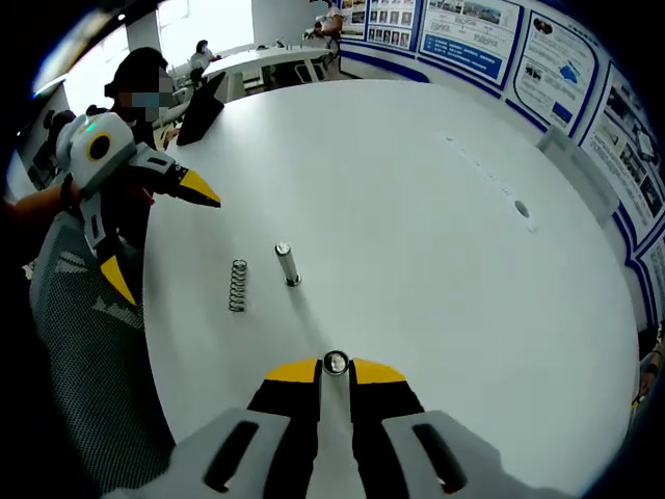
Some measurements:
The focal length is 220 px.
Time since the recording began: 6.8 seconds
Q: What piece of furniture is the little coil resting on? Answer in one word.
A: Table
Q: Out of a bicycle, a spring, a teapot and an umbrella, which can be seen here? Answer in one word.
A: Spring
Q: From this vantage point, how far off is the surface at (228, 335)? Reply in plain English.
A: The depth of the surface at (228, 335) is 18.0 cm.
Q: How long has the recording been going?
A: The recording has been going for 6.8 seconds.
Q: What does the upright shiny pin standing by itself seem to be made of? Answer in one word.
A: Metal
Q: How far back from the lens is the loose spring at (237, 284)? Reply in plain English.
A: The picture puts the loose spring at (237, 284) at a depth of 20.5 cm.
